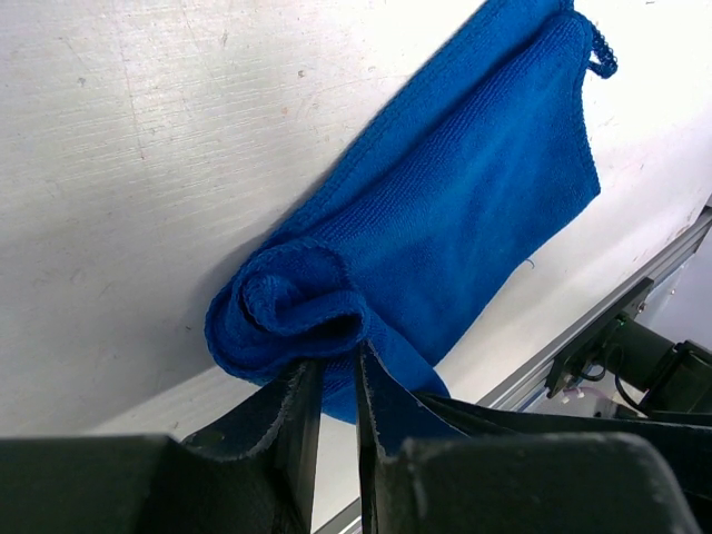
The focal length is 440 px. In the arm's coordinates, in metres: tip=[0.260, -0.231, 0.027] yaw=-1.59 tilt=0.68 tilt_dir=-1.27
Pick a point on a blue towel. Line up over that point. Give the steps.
Blue towel: pixel (473, 167)
Going straight down, the gripper lands at: (339, 342)
Gap right in the image ≈ 0.071 m
Gap up in the image ≈ 0.041 m
Image right, in the arm's axes = (cos(yaw), sin(yaw)) = (cos(-1.59), sin(-1.59)) = (-0.019, -1.000)
Image up, in the arm's axes = (-sin(yaw), cos(yaw)) = (1.000, -0.019)
Move = gap right × image right + gap up × image up = 0.071 × (-0.019, -1.000) + 0.041 × (1.000, -0.019) = (0.040, -0.072) m
Target = tip + move = (0.260, -0.231) + (0.040, -0.072) = (0.300, -0.303) m
Distance to move = √(0.040² + (-0.072)²) = 0.082 m
Lined up before moving (within 0.02 m)? 0.082 ≥ 0.02, so no
